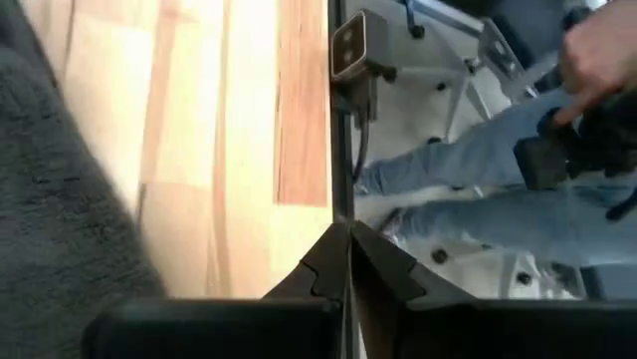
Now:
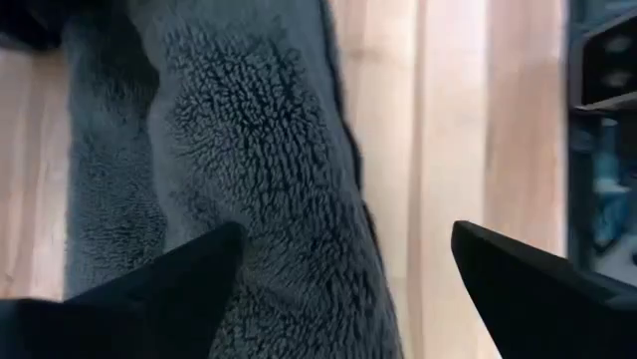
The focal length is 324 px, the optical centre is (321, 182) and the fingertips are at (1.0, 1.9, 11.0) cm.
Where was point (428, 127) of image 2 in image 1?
[231, 77]
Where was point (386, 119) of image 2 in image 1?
[197, 65]
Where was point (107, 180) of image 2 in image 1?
out of view
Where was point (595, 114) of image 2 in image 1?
[341, 81]
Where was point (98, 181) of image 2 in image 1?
out of view
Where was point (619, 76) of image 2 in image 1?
[348, 53]
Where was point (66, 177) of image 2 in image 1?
out of view
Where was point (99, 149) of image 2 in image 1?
out of view
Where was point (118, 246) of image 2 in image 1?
out of view
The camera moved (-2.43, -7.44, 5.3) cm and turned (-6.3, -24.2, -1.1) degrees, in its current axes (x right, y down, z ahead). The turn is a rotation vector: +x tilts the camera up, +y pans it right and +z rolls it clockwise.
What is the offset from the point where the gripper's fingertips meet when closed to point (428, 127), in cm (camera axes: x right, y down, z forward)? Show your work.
Match in image 1: (231, 77)
Lens distortion: small
Corrected for the turn = (231, 77) rotated by (6.3, 24.2, 1.1) degrees = (372, 38)
Shift in y = 38 - 127 = -89 px
Pixels from centre = 38 - 182 = -144 px
Depth = (focal length * move down - pixels from centre * move ahead) / shift = (324 * (-7.44) - (-144) * 5.3) / (-89) = (-2410.56 - (-763.2)) / (-89) = -1647.36 / (-89) = 18.5 cm
Right of the camera = (x - centre x) * depth / focal length = (428 - 321) * 18.5 / 324 = 6.1 cm
Down from the camera = (y - centre y) * depth / focal length = (127 - 182) * 18.5 / 324 = -3.1 cm
Offset = (right, down, depth) - fingertips = (6.1, -3.1, 18.5) - (1.0, 1.9, 11.0) = (5.1, -5.0, 7.5) cm
Is that point where the fingertips would close? no
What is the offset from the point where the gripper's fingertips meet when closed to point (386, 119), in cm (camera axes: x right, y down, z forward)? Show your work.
Match in image 1: (197, 65)
Lens distortion: small
Corrected for the turn = (197, 65) rotated by (6.3, 24.2, 1.1) degrees = (340, 31)
Shift in y = 31 - 119 = -88 px
Pixels from centre = 31 - 182 = -151 px
Depth = (focal length * move down - pixels from centre * move ahead) / shift = (324 * (-7.44) - (-151) * 5.3) / (-88) = (-2410.56 - (-800.3)) / (-88) = -1610.26 / (-88) = 18.3 cm
Right of the camera = (x - centre x) * depth / focal length = (386 - 321) * 18.3 / 324 = 3.7 cm
Down from the camera = (y - centre y) * depth / focal length = (119 - 182) * 18.3 / 324 = -3.6 cm
Offset = (right, down, depth) - fingertips = (3.7, -3.6, 18.3) - (1.0, 1.9, 11.0) = (2.7, -5.5, 7.3) cm
Is that point where the fingertips would close? no
